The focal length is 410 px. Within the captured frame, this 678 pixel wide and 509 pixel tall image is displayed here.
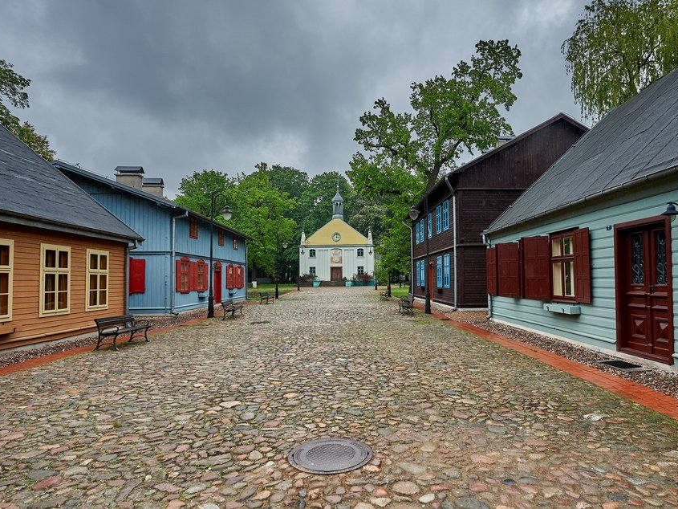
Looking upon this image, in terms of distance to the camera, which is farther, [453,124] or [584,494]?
[453,124]

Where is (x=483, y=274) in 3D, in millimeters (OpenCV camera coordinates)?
(6350, 864, 18185)

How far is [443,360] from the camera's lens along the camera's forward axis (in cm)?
814

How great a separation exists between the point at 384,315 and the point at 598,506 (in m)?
14.0

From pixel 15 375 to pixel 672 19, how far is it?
65.8 feet

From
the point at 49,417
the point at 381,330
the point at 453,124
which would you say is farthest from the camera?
the point at 453,124

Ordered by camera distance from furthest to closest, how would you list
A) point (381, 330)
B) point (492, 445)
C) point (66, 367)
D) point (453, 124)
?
point (453, 124) → point (381, 330) → point (66, 367) → point (492, 445)

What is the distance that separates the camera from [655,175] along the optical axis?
6429mm

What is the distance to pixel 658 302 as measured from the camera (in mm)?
6949

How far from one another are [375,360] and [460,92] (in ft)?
72.4

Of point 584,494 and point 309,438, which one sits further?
point 309,438

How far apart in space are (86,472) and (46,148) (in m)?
35.0

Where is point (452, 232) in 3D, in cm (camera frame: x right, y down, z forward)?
(513, -100, 1862)

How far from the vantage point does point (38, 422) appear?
477cm

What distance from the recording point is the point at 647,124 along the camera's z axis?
915 cm

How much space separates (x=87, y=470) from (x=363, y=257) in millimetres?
50857

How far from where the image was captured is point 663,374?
6.49m

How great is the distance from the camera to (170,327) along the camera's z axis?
45.7ft

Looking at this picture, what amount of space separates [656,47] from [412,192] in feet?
45.6

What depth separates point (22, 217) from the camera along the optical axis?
8.86m

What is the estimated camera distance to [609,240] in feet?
26.4

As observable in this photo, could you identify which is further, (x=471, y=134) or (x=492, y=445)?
(x=471, y=134)

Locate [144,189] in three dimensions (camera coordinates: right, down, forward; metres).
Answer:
(-10.54, -3.51, 22.09)
